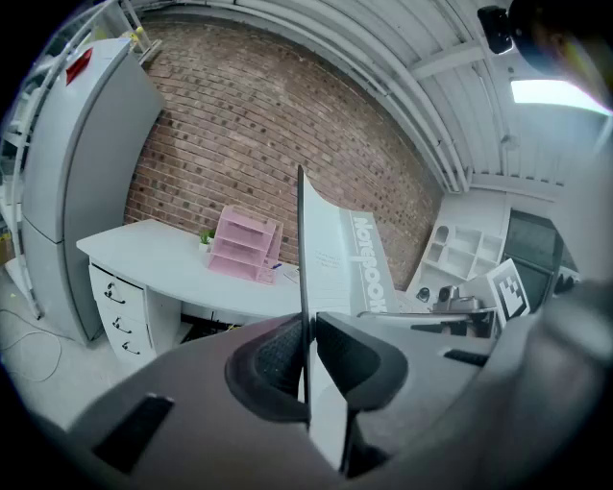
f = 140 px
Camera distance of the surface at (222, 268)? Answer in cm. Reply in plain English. 62.8 cm from the camera.
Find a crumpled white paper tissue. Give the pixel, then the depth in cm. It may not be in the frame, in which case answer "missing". missing
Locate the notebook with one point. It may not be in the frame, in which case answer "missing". (335, 257)
